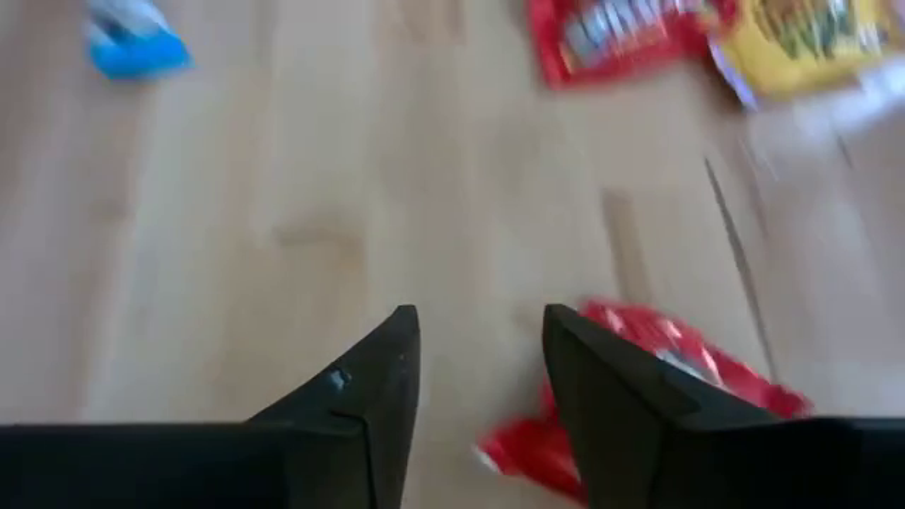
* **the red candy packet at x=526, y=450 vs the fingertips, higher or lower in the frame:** lower
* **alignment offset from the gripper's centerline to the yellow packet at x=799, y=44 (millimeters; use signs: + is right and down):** [+128, -69]
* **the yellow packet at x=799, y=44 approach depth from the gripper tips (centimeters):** 10.1
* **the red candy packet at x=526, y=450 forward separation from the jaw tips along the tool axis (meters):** 0.008
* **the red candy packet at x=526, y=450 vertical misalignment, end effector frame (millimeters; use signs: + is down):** +44
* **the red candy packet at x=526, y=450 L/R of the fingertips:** right
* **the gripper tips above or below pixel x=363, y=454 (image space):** above
